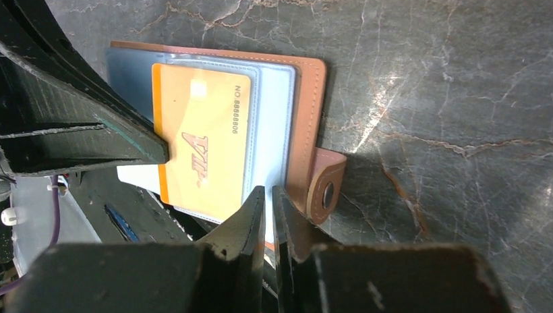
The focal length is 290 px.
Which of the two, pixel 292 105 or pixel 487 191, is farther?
pixel 292 105

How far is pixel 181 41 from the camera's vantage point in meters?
0.201

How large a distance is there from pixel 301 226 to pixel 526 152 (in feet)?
0.252

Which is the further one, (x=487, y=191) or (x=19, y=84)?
(x=19, y=84)

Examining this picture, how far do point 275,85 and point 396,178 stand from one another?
0.068 meters

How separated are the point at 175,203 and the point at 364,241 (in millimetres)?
112

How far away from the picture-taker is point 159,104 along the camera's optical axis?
0.157m

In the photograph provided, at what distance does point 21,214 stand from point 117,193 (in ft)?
1.614

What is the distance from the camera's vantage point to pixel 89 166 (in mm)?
159

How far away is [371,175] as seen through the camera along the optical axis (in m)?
0.127

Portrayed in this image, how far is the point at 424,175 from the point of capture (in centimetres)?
11.4

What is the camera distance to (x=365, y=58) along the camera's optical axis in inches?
4.85

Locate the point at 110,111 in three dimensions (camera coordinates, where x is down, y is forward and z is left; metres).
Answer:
(-0.023, 0.150, 0.087)

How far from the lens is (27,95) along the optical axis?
0.479ft

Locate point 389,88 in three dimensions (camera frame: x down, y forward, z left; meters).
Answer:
(-0.028, 0.119, -0.046)

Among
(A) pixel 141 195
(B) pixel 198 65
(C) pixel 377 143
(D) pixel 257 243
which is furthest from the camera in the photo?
(A) pixel 141 195

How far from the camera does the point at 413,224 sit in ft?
0.389

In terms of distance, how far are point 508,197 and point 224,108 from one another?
12.2 cm

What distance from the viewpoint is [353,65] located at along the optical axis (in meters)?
0.127

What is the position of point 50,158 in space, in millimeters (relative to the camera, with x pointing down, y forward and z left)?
(1, 162, 129)

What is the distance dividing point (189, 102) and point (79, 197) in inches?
11.36

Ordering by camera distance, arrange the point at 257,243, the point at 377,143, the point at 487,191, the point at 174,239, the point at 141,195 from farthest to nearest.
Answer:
the point at 141,195 > the point at 174,239 > the point at 377,143 > the point at 487,191 > the point at 257,243

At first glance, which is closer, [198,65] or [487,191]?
[487,191]
